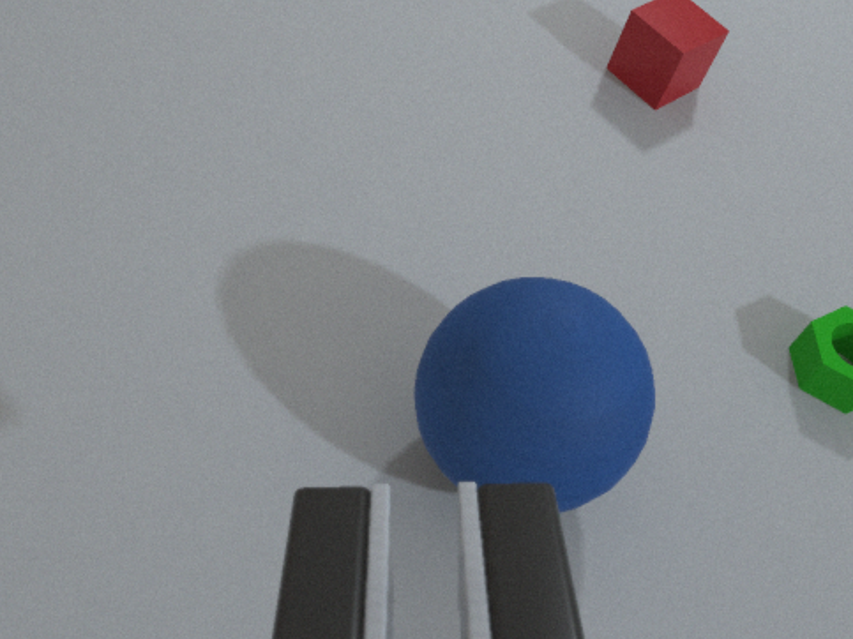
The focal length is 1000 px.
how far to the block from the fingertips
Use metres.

Approximately 0.246 m.

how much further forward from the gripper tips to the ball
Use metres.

Approximately 0.067 m.

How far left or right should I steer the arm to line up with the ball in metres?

0.025 m to the right.

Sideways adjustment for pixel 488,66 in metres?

0.026 m to the right.

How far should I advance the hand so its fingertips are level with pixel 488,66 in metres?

Approximately 0.241 m.

